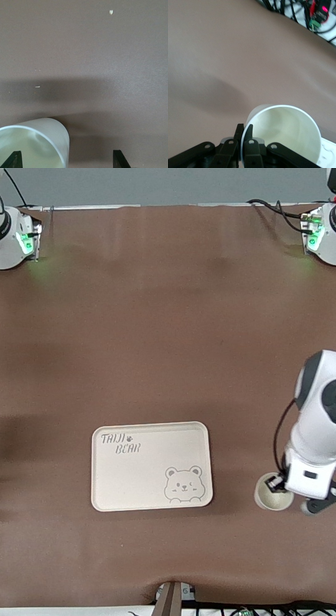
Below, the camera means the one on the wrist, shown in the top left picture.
Lateral offset, tool tip to the small crumb near (111, 12)? Tell me briefly.
Answer:
Maybe 2.0 in to the right.
What's the range from the camera to the small crumb near (111, 12)? Tell me briefly.
Answer:
It's 7.2 in away.
how far up or down should you move the gripper, in its own frame, to line up on the small crumb near (111, 12)? Tell me briefly.
Answer:
About 6.2 in up.
